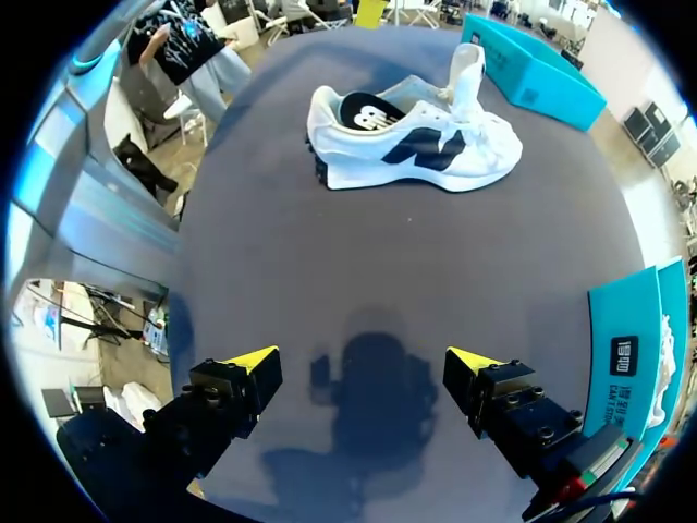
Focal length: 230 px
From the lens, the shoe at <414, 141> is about 8.2 inches away.
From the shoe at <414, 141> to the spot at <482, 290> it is 7.1 inches.
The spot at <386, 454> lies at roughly 7.7 inches from the camera.
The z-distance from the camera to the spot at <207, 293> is 10.1 inches.
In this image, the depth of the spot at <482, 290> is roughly 9.4 inches.
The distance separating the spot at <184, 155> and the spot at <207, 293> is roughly 82.8 inches.
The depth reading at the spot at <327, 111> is 7.4 inches.
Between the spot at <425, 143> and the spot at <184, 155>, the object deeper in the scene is the spot at <184, 155>.
